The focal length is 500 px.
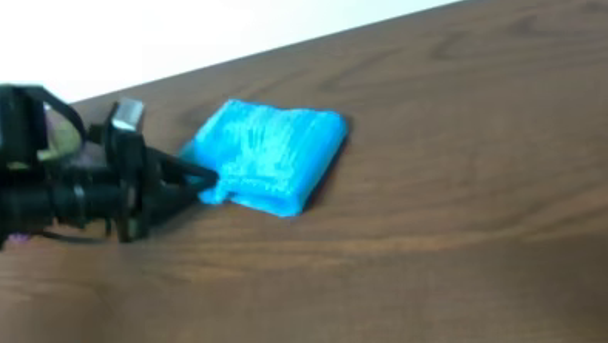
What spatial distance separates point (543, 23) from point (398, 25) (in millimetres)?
171

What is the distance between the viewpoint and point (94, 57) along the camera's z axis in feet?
2.562

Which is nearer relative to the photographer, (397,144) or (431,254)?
(431,254)

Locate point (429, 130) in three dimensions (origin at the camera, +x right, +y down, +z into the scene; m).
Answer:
(0.127, -0.040, 0.498)

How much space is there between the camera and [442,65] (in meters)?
0.552

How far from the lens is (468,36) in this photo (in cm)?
56.8

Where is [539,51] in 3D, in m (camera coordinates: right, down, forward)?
(0.243, -0.123, 0.510)

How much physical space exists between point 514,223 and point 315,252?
6.88 inches

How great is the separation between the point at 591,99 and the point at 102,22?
633 millimetres

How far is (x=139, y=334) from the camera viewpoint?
47.3 centimetres

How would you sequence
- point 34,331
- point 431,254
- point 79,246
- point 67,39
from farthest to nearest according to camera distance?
1. point 67,39
2. point 79,246
3. point 34,331
4. point 431,254

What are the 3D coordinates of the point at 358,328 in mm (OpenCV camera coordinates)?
(44, 126, 392)

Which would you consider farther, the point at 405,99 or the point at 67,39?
the point at 67,39

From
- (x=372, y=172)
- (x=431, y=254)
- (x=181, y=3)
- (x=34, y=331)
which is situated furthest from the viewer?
(x=181, y=3)

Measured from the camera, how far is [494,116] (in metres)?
0.478

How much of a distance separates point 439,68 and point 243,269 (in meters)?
0.300

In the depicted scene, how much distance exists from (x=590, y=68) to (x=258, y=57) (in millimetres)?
409

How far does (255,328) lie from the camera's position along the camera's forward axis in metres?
0.428

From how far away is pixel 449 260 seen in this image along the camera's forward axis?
0.399m

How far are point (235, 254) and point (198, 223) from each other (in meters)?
0.070

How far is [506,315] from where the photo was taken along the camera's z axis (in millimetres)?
353

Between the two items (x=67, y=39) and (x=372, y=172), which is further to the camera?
(x=67, y=39)

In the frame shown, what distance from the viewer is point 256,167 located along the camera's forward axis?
19.82 inches
